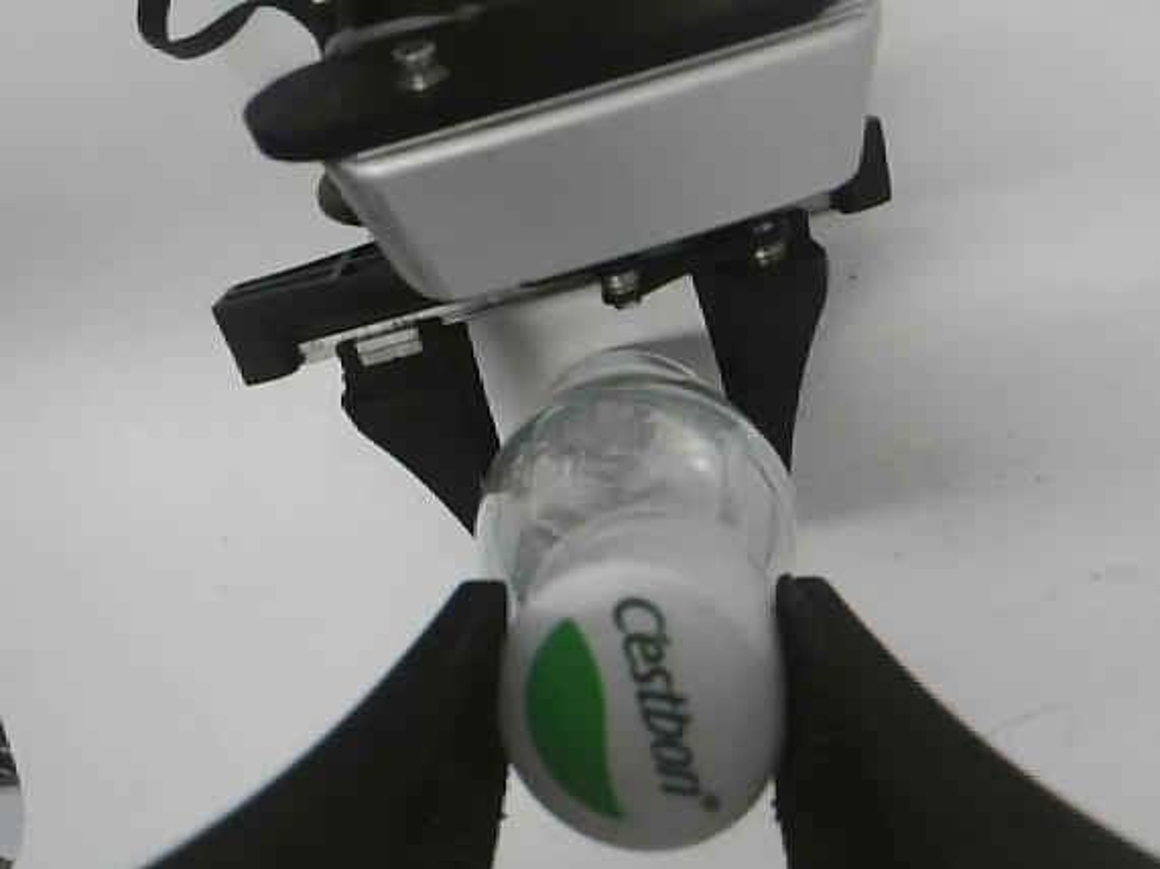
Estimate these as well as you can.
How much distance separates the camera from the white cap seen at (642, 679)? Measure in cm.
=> Roughly 9.6cm.
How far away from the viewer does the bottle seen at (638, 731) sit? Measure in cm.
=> Roughly 9.7cm.
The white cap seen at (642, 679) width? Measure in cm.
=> Roughly 2.8cm.
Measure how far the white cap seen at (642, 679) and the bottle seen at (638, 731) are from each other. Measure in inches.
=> Roughly 0.2in.
